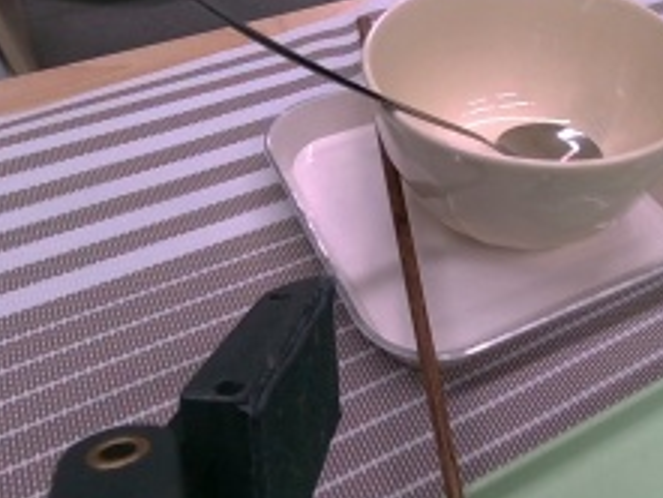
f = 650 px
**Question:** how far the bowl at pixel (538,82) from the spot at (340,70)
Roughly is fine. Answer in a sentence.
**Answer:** The vector from the bowl at pixel (538,82) to the spot at (340,70) has a length of 11 cm.

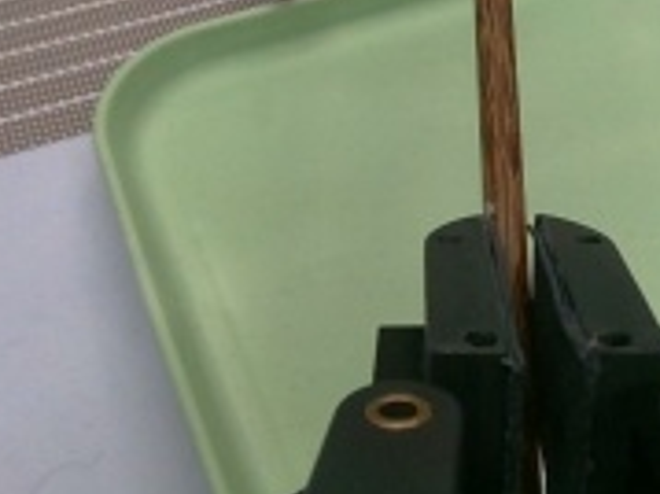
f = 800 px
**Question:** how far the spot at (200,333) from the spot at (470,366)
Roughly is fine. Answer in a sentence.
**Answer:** The vector from the spot at (200,333) to the spot at (470,366) has a length of 11 cm.

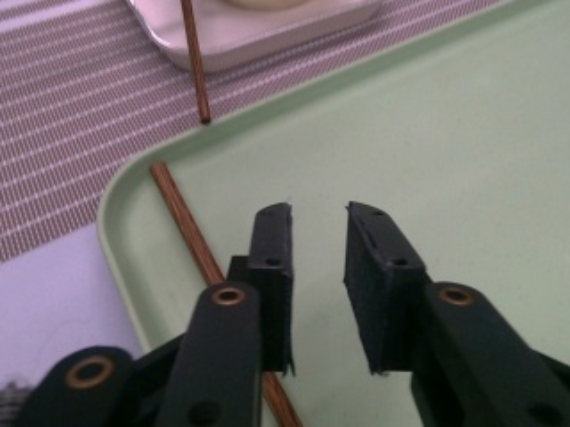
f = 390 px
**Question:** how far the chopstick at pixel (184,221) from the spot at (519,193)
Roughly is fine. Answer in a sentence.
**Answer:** The vector from the chopstick at pixel (184,221) to the spot at (519,193) has a length of 14 cm.

